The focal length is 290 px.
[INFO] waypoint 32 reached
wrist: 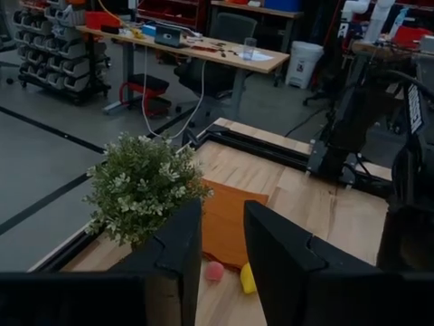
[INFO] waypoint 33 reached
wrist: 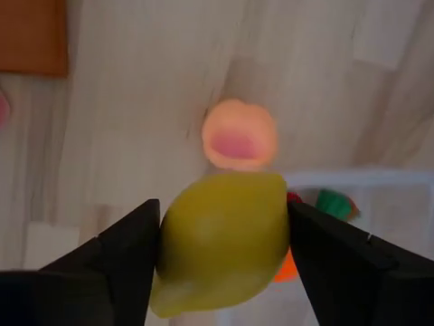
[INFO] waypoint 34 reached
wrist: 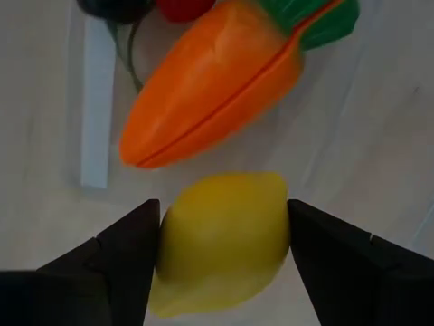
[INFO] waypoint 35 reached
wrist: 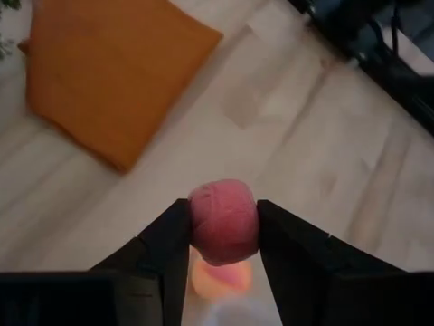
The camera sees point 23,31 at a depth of 28.5 cm.
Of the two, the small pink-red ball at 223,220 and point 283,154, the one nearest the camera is the small pink-red ball at 223,220.
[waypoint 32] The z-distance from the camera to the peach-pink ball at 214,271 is 48.8 cm.
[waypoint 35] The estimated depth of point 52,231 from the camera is 23.9 cm.
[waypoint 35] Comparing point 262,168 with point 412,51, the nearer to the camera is point 262,168.
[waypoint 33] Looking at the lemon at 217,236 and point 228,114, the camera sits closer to the lemon at 217,236.
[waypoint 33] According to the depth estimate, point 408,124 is 26.1 cm from the camera.
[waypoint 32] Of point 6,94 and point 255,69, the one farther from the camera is point 6,94.
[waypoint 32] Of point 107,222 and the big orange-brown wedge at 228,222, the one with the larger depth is the big orange-brown wedge at 228,222.
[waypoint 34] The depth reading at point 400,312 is 5.6 cm.
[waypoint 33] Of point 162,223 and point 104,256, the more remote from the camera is point 162,223.
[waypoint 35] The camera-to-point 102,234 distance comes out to 25.5 cm.
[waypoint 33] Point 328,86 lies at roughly 23.7 cm from the camera.
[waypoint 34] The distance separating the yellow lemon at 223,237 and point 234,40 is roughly 5.4 cm.
